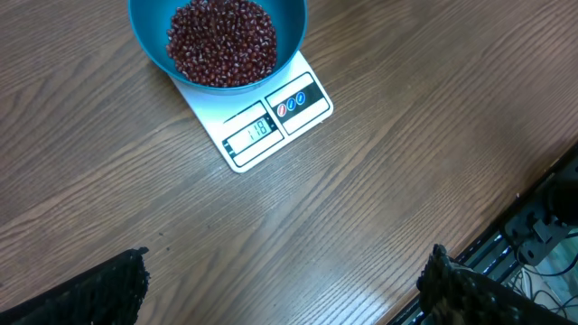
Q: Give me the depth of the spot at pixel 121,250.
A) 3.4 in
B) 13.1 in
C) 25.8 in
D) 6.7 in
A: B
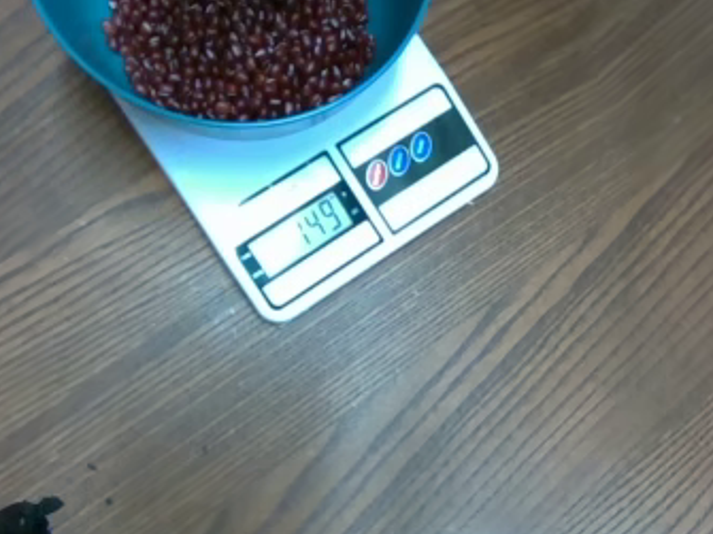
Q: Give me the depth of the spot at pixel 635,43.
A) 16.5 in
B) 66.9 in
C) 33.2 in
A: A
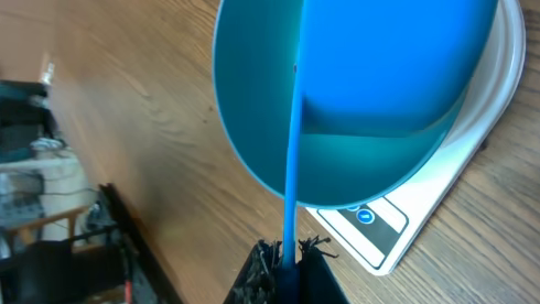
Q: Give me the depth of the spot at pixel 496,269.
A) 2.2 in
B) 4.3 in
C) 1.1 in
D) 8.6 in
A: D
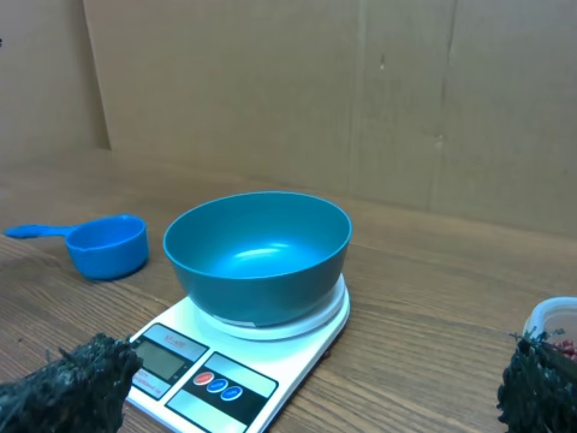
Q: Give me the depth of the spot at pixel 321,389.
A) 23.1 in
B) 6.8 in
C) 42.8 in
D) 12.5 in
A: D
